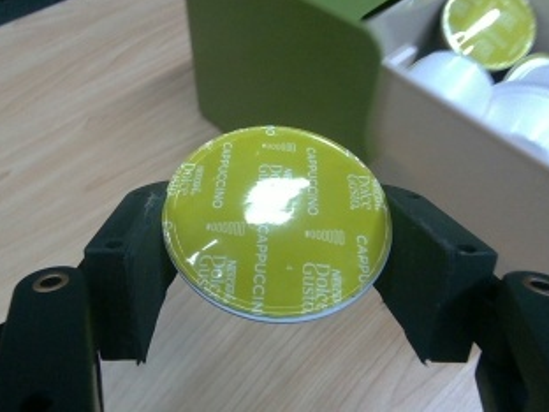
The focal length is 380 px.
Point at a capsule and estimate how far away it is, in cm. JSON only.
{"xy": [277, 220], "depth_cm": 9.2}
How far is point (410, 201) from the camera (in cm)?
9.3
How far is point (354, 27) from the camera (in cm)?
15.4
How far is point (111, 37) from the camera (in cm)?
37.5
